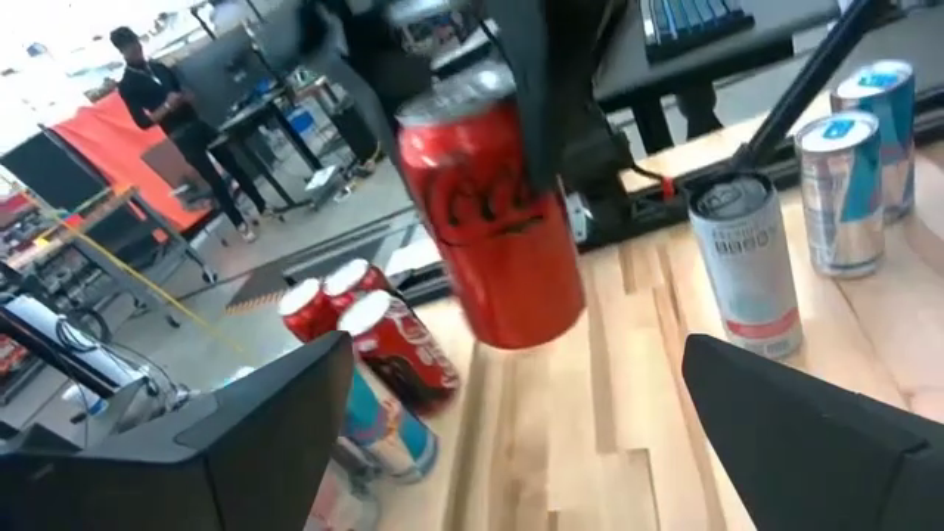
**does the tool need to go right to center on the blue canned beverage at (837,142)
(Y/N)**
Y.

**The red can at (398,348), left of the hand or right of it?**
Left.

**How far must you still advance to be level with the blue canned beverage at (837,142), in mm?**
Roughly 269 mm.

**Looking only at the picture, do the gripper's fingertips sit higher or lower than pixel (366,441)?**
Higher.

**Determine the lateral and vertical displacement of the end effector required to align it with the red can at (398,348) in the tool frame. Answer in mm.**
Left 79 mm and down 153 mm.

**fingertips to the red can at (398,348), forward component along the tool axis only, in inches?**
Roughly 10.8 in.

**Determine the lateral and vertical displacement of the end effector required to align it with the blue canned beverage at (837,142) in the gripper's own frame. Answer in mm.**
Right 259 mm and up 24 mm.

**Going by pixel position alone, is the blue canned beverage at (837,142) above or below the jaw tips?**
Above.

